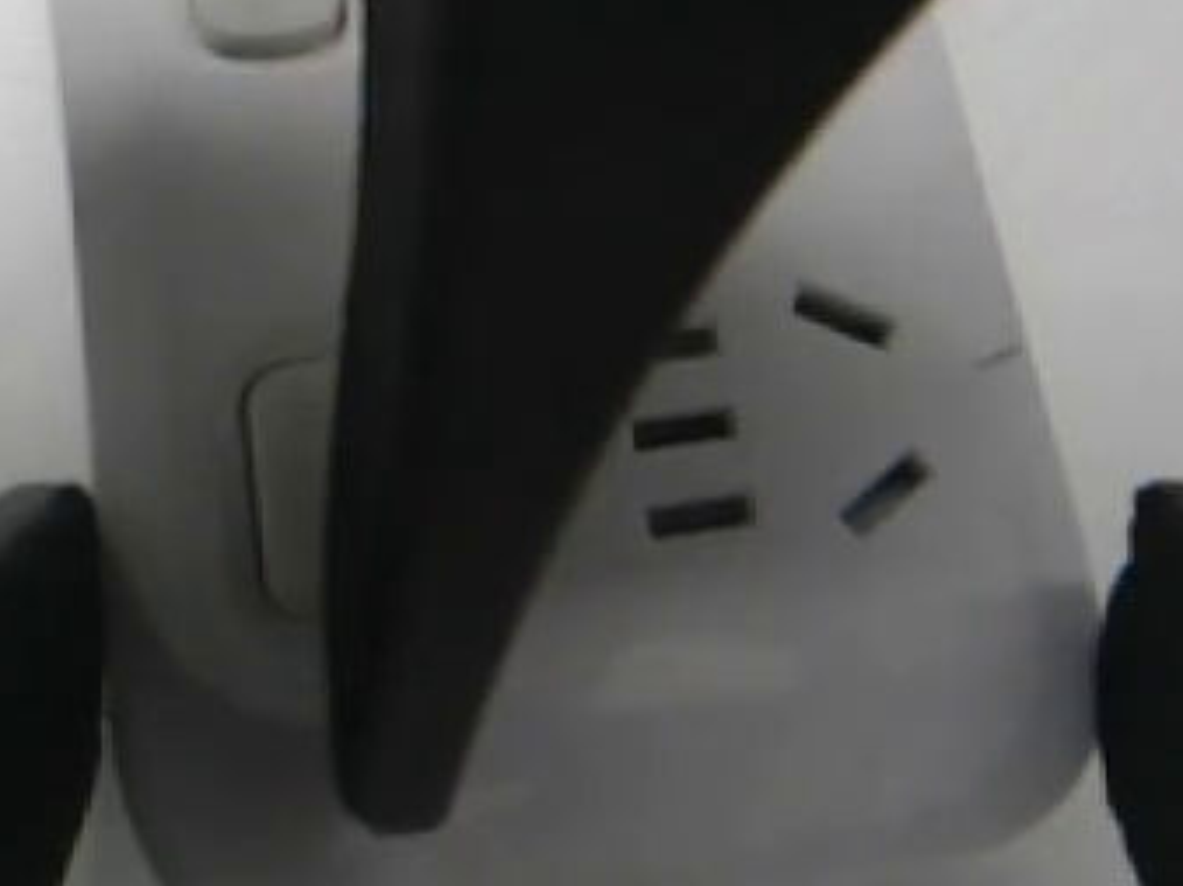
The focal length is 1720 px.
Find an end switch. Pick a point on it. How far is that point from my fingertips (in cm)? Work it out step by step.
Where the fingertips would meet: at (623, 683), depth ≈ 12.0 cm
End switch: at (281, 492), depth ≈ 11.6 cm
Ahead = object depth − fingertip depth = 11.6 − 12.0 = -0.4 cm
Right of the fingertips ≈ -2.3 cm
Down from the fingertips ≈ -1.4 cm
Total distance = √(ahead² + right² + down²) = √((-0.4)² + (-2.3)² + (-1.4)²) = 2.7 cm
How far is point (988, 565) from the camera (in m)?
0.12
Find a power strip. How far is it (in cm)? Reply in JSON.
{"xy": [887, 656], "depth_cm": 11.7}
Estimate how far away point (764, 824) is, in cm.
11.2
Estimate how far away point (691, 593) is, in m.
0.12
